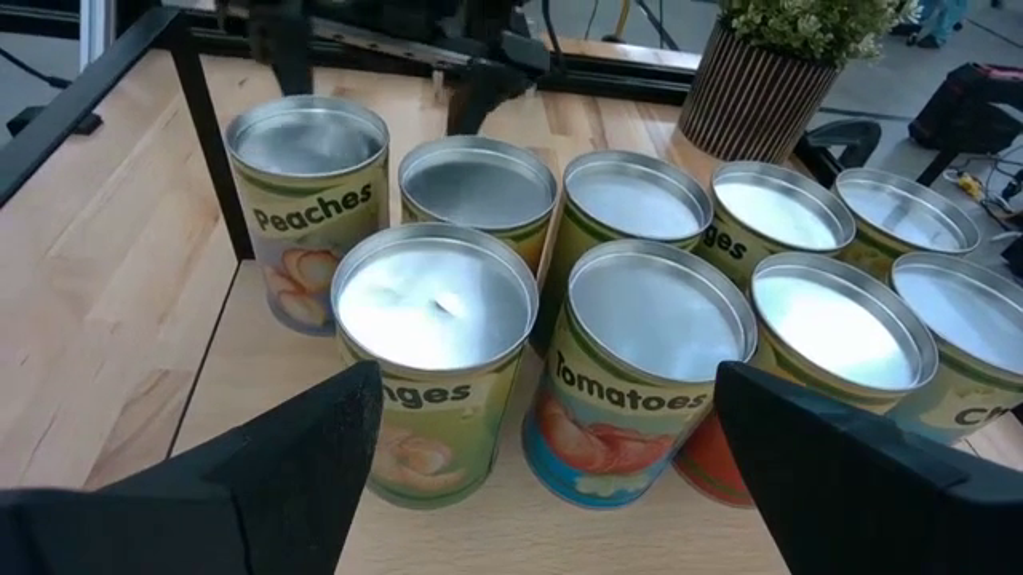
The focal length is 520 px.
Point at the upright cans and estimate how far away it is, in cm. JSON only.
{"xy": [656, 360], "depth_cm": 17.2}
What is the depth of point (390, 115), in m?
0.53
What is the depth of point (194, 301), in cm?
33.1
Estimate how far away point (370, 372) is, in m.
0.10
